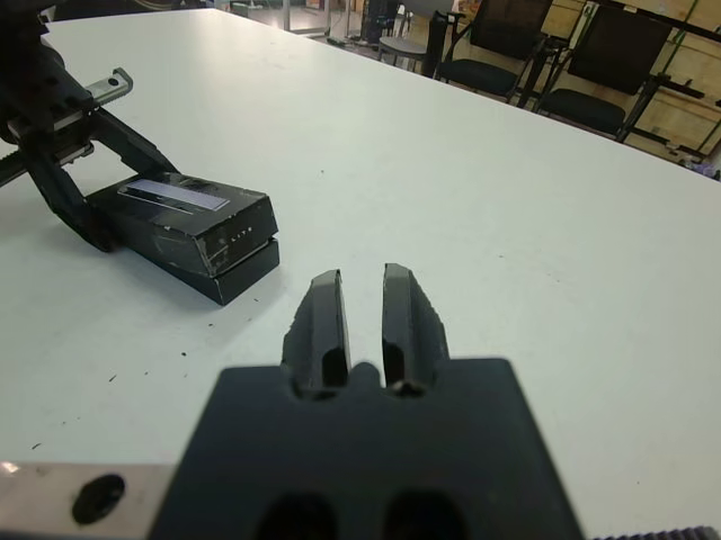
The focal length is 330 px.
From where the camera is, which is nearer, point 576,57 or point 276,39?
point 276,39

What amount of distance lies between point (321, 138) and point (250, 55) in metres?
0.323

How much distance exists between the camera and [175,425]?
15.1 cm

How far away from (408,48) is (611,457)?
2.597m

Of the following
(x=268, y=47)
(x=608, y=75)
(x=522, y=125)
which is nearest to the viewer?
(x=522, y=125)

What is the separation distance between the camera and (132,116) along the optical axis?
1.152ft

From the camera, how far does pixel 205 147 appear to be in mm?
326

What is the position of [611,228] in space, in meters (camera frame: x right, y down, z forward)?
(0.238, -0.059, 0.331)

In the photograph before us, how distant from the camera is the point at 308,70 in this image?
541mm

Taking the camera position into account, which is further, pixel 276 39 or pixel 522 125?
pixel 276 39

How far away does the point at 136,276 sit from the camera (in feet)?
0.677

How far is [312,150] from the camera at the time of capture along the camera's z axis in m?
0.354

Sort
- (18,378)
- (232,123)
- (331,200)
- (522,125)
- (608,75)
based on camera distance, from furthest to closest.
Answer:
1. (608,75)
2. (522,125)
3. (232,123)
4. (331,200)
5. (18,378)

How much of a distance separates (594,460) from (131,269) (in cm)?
28.4

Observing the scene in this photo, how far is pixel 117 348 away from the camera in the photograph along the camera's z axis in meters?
0.172

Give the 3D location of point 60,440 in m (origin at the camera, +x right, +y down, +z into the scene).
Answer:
(-0.133, 0.065, 0.139)

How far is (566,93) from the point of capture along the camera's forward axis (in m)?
2.011

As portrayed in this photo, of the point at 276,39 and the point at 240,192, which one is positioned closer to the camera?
the point at 240,192

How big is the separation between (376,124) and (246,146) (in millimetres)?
175

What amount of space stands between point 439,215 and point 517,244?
72 mm

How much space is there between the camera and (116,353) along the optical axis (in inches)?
6.69

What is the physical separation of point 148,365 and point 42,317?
70 mm

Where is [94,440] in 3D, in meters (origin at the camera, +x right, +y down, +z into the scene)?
(-0.119, 0.065, 0.141)
